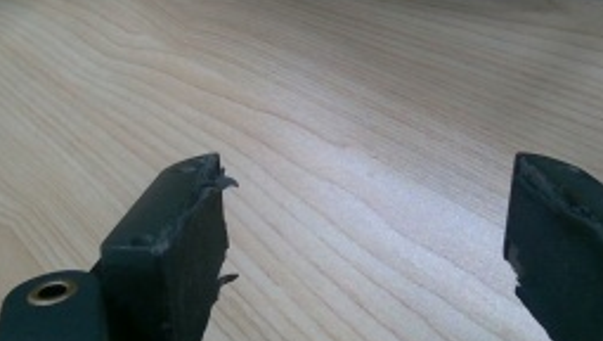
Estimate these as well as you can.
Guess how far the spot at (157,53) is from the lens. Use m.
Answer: 0.281 metres.
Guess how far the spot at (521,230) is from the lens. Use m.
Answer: 0.091 metres.
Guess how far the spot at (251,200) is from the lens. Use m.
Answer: 0.210 metres.
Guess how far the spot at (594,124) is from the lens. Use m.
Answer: 0.171 metres.
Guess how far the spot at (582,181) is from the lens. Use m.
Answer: 0.083 metres.
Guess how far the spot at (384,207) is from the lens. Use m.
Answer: 0.186 metres.
